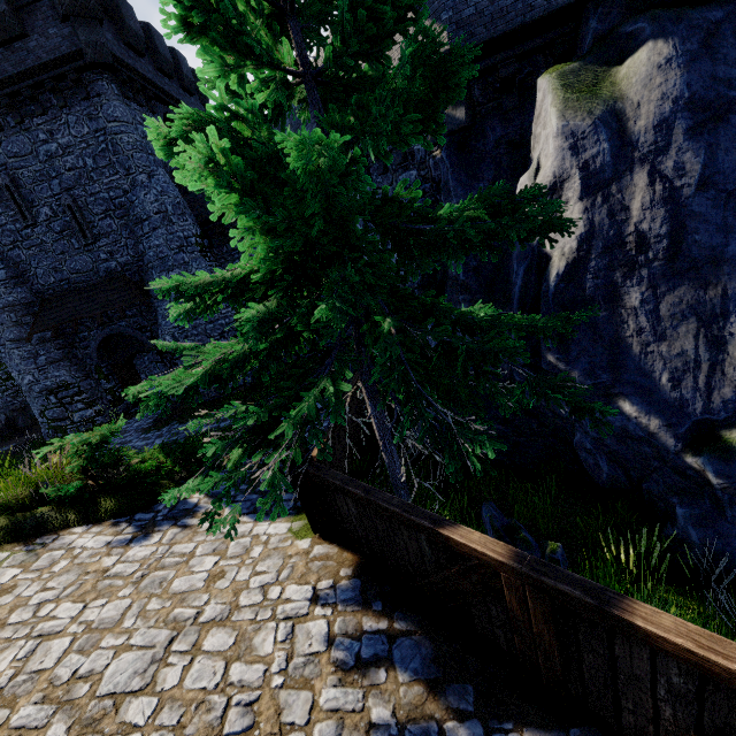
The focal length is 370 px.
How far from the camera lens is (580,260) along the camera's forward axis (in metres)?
5.98

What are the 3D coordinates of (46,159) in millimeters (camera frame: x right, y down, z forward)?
(-13586, -8822, 15555)

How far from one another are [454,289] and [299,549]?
6.37 meters

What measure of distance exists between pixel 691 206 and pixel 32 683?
9.73 meters

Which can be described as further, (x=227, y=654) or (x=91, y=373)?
(x=91, y=373)

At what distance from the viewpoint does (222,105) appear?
333 cm

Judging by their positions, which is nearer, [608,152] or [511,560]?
[511,560]

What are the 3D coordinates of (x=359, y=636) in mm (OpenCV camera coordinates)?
(-88, 2751, 3770)

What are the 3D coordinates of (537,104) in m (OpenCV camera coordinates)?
(3.10, -4.82, 6.72)

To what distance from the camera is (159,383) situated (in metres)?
4.72

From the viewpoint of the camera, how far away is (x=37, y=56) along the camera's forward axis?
549 inches

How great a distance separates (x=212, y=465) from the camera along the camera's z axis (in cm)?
449

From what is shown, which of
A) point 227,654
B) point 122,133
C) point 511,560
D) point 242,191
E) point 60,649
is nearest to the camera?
point 511,560

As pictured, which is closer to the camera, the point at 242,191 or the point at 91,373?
the point at 242,191

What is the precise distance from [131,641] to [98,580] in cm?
143

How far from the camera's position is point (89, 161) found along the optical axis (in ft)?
51.1

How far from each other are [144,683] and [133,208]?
17955 millimetres

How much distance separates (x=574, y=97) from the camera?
19.9 ft

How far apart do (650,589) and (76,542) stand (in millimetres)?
8161

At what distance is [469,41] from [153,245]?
14.6 meters

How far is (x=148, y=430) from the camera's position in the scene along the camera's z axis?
622 inches

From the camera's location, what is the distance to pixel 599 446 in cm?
625

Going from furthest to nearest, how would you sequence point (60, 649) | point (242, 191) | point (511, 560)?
point (60, 649) → point (242, 191) → point (511, 560)
